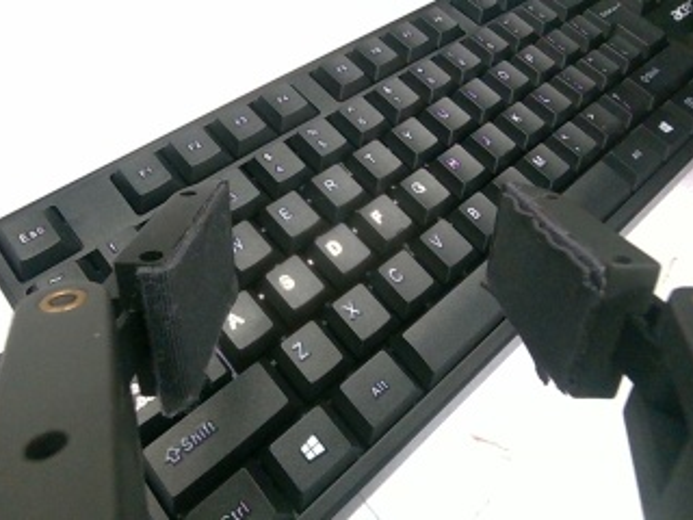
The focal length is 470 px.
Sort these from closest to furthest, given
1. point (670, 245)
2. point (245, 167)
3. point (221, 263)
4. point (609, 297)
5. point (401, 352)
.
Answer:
point (609, 297)
point (221, 263)
point (401, 352)
point (245, 167)
point (670, 245)

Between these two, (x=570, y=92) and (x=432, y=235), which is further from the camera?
(x=570, y=92)

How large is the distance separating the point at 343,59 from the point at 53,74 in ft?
0.399

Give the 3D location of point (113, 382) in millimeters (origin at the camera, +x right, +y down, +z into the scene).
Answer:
(-30, 16, 60)

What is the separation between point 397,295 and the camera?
142 mm

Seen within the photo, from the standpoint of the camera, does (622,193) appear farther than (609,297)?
Yes

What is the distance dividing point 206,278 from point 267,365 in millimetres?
45

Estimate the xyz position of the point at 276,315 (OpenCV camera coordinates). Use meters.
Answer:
(-0.021, 0.016, 0.138)

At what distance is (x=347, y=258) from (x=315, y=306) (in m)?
0.018

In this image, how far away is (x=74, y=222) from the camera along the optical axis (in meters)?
0.141

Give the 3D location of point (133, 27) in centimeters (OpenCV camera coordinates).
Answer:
(-9.8, -10.7, 21.2)

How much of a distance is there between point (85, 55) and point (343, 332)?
0.169m

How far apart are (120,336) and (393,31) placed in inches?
6.90

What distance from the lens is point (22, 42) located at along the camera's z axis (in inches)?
7.80

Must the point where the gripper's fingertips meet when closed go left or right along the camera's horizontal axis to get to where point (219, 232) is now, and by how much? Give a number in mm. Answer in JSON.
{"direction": "left", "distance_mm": 29}

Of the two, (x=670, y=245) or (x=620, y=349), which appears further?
(x=670, y=245)

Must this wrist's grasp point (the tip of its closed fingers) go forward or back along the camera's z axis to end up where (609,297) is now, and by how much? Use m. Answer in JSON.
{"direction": "back", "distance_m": 0.038}

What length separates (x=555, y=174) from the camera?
17.3cm

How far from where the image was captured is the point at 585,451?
146 millimetres

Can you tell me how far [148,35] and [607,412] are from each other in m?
0.238

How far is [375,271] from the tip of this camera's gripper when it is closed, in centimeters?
3.9

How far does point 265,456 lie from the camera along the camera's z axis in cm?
11.9

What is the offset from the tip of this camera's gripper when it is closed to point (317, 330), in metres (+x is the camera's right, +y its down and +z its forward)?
(-0.010, 0.025, 0.025)

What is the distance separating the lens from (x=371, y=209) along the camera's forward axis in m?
0.154

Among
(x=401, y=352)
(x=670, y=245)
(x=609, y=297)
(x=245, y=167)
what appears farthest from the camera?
(x=670, y=245)

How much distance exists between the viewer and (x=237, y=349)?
0.417 ft

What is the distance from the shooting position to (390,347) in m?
0.137
